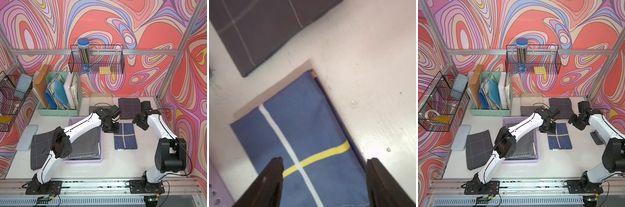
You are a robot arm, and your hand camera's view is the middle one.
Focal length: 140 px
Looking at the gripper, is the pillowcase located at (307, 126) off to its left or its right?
It's left for the pillowcase located at (307, 126).

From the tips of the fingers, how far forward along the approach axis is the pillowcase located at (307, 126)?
Around 10.3 cm forward.

